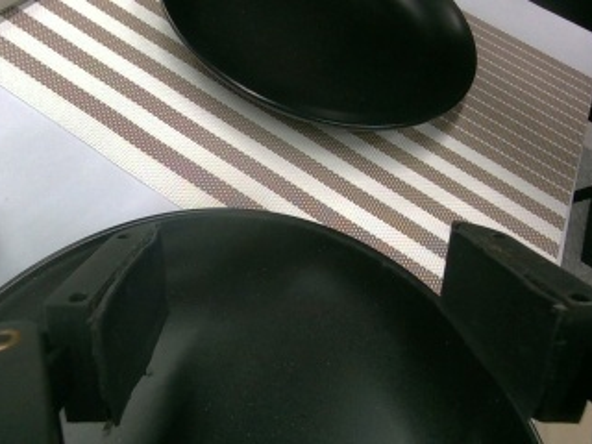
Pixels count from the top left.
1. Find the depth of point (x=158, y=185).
around 19.5 cm
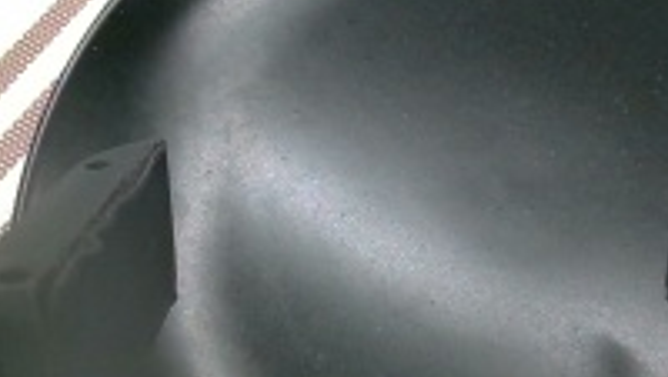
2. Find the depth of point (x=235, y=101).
around 18.2 cm
